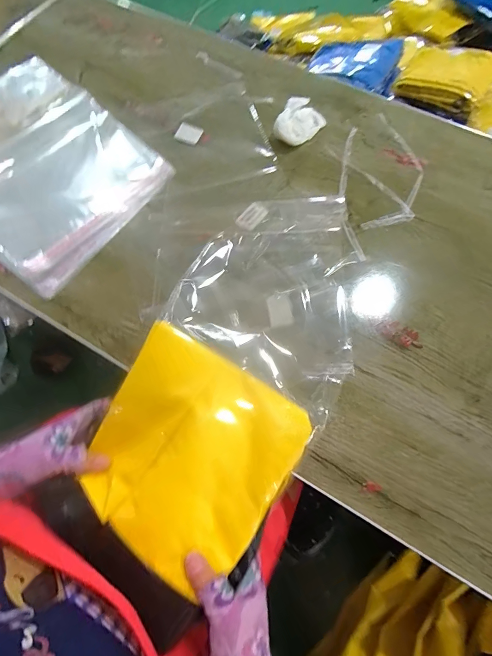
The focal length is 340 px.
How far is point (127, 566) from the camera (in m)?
0.331
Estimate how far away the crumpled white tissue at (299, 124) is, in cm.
54.0
